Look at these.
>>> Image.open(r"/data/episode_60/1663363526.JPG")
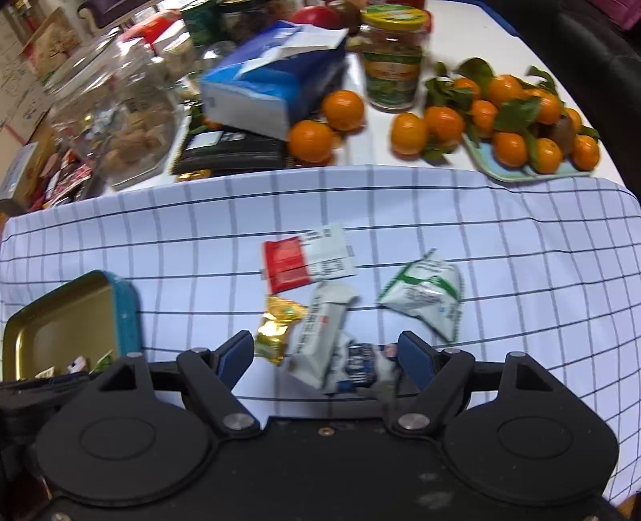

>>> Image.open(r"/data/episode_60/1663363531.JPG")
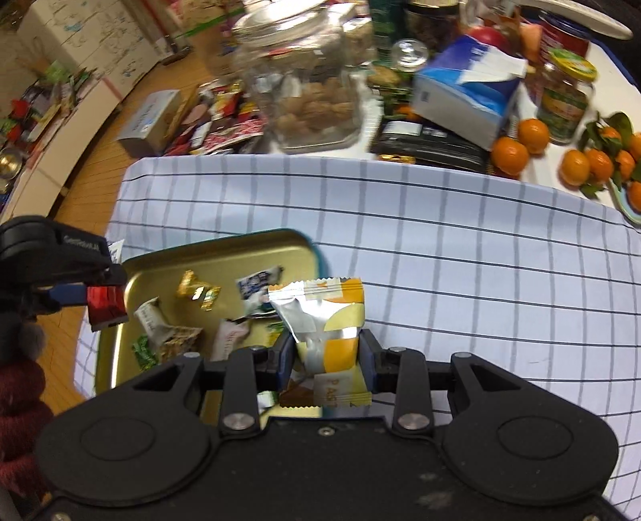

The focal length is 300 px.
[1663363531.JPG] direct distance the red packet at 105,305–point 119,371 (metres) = 0.177
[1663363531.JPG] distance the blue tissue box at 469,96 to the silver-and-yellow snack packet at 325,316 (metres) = 0.260
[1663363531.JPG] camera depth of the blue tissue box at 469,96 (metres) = 0.240
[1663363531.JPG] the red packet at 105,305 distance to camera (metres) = 0.200
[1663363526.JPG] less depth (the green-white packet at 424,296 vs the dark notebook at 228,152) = green-white packet
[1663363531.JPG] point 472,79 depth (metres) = 0.228
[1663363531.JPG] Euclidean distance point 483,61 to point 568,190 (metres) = 0.185
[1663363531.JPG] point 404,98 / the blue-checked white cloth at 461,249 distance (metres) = 0.194
